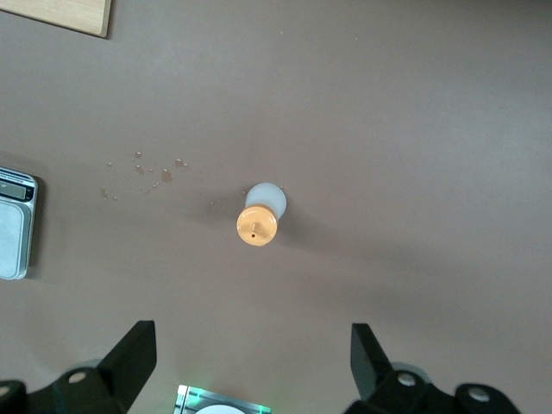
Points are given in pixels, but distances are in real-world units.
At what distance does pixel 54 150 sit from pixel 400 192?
24.22 inches

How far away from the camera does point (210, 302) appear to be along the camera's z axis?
25.13 inches

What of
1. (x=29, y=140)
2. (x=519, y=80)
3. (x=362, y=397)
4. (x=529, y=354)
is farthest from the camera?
(x=529, y=354)

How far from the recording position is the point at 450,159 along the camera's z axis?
22.12 inches

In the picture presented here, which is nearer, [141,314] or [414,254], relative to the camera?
[414,254]

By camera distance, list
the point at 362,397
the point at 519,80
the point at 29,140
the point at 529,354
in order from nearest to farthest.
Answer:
the point at 362,397 → the point at 519,80 → the point at 29,140 → the point at 529,354

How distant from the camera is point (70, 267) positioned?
63.6 cm

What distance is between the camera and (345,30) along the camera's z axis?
0.527 m

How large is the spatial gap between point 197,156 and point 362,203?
0.300 metres

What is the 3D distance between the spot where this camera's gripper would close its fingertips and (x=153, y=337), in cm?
4.8

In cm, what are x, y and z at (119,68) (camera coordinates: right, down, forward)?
(-26.6, -23.5, 55.5)

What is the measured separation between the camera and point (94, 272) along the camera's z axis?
25.05 inches

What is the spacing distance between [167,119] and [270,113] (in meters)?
0.176

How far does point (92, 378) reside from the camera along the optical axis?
10.7cm

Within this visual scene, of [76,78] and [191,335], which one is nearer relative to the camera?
[76,78]

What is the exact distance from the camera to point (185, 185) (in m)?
0.592

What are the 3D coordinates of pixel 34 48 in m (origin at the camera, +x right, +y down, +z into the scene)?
(-0.409, -0.268, 0.555)

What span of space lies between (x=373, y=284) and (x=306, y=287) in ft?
0.402

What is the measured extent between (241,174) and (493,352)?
58.5cm

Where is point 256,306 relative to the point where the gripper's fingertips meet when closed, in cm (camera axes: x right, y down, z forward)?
(-3.0, 12.7, 47.2)

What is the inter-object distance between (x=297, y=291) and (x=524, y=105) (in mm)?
496

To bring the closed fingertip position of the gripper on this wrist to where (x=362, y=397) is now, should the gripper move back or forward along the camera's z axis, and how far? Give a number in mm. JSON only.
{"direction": "back", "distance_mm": 33}

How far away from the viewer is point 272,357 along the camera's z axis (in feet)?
2.159

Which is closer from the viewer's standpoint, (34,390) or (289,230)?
(289,230)

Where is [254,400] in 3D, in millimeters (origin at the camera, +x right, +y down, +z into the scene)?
(-48, 396, 682)

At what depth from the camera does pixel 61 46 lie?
55.2 centimetres

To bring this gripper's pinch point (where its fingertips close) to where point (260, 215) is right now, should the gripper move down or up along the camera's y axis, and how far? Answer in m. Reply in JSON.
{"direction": "up", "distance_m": 0.051}
